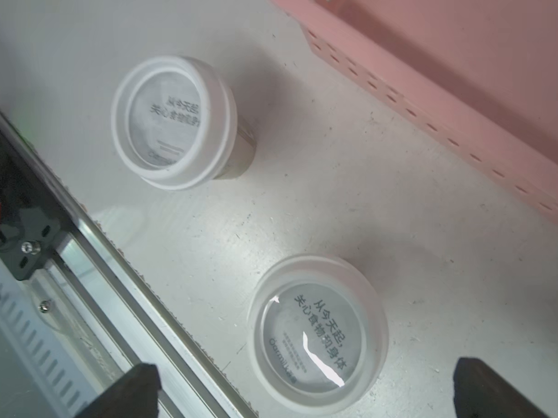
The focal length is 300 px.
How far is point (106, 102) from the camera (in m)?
0.261
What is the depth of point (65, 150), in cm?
26.8
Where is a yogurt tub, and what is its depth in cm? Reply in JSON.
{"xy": [183, 140], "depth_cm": 16.2}
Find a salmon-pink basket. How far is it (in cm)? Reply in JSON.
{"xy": [518, 26], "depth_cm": 19.5}
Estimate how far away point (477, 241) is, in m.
0.197
